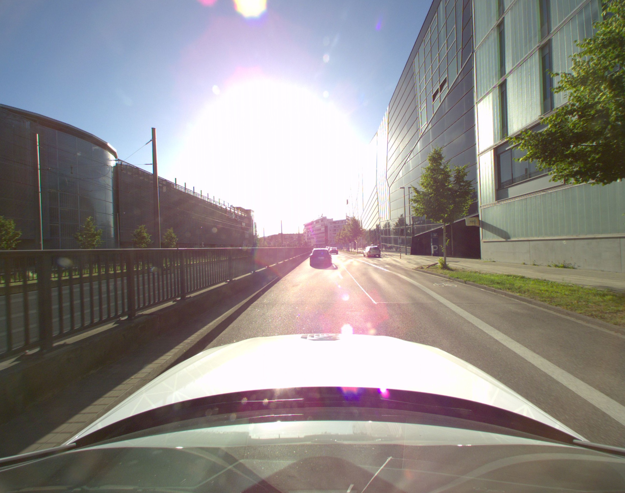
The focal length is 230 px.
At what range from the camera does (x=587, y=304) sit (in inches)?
209

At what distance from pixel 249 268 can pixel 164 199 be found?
77.2 metres

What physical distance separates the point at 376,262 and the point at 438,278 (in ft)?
33.0

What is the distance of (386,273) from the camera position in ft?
41.9

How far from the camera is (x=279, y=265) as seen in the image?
14232 millimetres

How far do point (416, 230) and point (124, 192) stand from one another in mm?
66947

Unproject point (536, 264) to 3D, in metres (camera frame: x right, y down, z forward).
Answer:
(11.34, 0.98, 12.06)

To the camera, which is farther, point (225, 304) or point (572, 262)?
point (572, 262)

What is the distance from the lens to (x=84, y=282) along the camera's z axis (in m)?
2.75

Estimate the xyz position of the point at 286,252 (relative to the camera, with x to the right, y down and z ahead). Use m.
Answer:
(-2.36, 0.59, 18.29)

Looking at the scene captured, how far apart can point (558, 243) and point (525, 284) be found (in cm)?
588

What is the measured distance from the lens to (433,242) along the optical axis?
954 inches

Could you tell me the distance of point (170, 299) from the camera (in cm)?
448

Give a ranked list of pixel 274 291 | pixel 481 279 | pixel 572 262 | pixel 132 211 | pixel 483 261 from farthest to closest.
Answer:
pixel 132 211 > pixel 483 261 > pixel 572 262 > pixel 481 279 > pixel 274 291

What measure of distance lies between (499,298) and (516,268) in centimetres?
657

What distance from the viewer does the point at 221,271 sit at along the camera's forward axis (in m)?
6.44

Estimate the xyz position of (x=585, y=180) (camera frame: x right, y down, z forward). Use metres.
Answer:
(6.04, -1.44, 5.25)

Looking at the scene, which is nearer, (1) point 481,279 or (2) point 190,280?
(2) point 190,280

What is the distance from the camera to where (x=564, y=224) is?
10863 millimetres

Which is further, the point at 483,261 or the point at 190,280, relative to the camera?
the point at 483,261

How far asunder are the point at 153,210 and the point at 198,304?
14300 mm

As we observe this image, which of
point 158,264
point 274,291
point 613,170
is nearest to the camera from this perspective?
point 158,264

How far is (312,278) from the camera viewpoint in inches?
442
